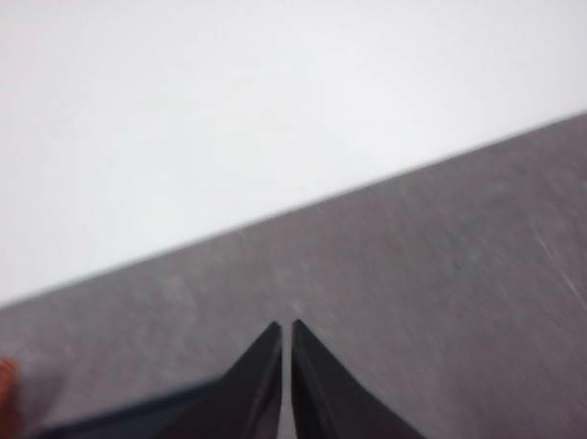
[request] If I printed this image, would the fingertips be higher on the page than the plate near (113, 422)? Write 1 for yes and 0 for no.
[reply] 1.
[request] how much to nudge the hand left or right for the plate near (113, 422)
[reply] 17 cm left.
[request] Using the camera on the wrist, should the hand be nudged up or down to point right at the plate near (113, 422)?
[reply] Down.
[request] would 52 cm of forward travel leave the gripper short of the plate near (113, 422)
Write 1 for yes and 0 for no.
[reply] 0
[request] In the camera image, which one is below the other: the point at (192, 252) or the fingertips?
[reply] The fingertips.
